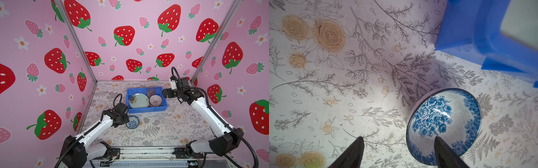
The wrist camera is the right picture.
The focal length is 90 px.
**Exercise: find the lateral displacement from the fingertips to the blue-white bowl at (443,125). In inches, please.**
right 3.4 in

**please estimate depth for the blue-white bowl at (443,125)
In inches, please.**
7.1 in

